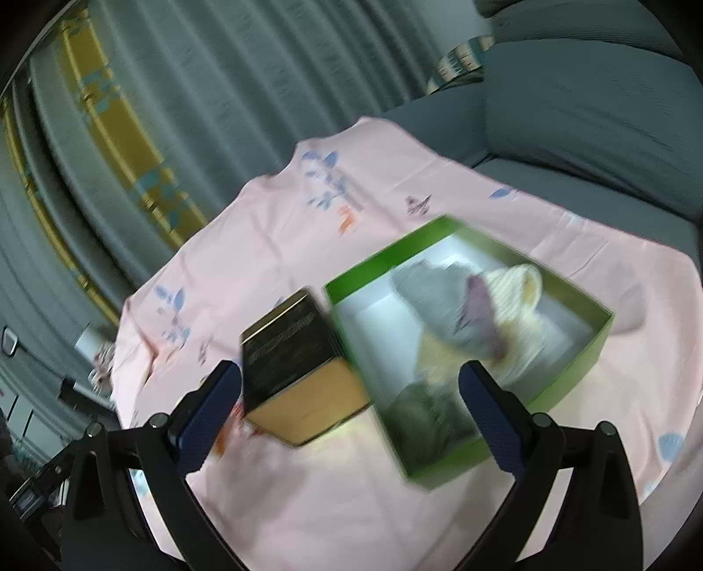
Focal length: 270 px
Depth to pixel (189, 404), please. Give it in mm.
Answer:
72 millimetres.
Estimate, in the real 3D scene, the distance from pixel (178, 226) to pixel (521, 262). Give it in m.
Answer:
1.166 metres.
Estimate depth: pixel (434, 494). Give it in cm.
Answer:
17.3 centimetres.
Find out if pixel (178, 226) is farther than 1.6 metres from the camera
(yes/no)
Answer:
No.
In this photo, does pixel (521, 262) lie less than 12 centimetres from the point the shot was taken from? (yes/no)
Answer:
No.
